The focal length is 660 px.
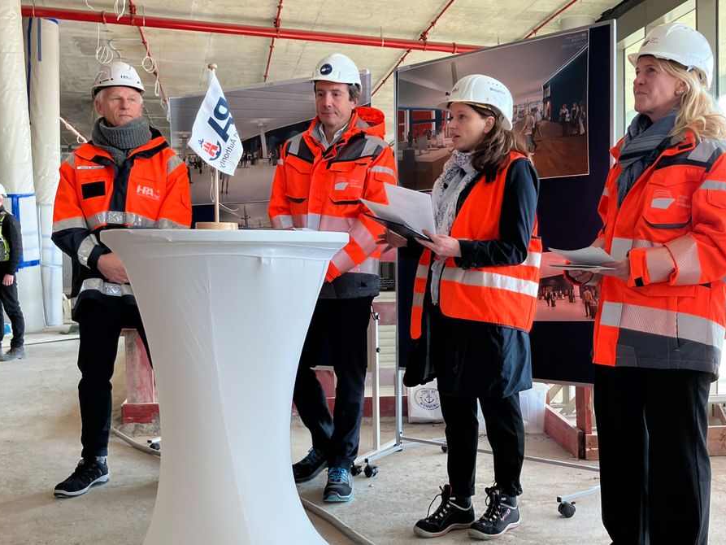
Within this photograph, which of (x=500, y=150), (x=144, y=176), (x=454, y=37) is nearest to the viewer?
(x=500, y=150)

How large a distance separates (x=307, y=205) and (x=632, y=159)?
1.29 m

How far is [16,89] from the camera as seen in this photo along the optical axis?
25.9 ft

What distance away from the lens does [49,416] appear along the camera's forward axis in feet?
13.9

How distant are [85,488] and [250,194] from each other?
1693 mm

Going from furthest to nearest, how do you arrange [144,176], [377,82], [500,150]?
[377,82] > [144,176] > [500,150]

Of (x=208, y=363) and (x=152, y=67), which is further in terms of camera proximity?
(x=152, y=67)

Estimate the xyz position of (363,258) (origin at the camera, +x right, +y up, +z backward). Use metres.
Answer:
(0.00, 0.05, -2.51)

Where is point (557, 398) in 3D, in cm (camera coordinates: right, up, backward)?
(254, -165, -867)

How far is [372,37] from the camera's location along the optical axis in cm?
945

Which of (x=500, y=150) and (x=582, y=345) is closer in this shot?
(x=500, y=150)

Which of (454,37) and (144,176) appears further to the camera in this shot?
(454,37)

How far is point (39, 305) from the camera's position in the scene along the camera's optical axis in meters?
8.93

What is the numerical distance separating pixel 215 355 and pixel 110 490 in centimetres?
165

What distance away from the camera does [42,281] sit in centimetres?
945

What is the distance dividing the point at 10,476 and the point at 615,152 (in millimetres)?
2911

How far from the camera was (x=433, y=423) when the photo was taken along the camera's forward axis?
4.01 metres

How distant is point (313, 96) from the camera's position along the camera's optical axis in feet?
11.2

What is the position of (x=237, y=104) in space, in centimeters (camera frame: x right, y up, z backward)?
(-69, 92, -362)

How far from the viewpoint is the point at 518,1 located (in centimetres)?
856

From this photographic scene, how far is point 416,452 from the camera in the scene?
11.1 feet

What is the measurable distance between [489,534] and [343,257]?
3.59ft

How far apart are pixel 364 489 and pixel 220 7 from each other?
7391 millimetres
